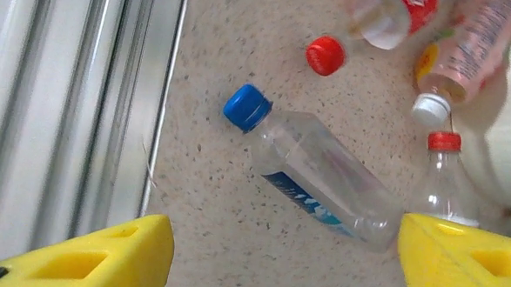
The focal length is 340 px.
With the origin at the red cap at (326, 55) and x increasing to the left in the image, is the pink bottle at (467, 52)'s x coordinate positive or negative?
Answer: negative
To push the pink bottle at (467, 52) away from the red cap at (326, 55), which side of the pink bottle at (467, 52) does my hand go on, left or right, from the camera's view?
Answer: left
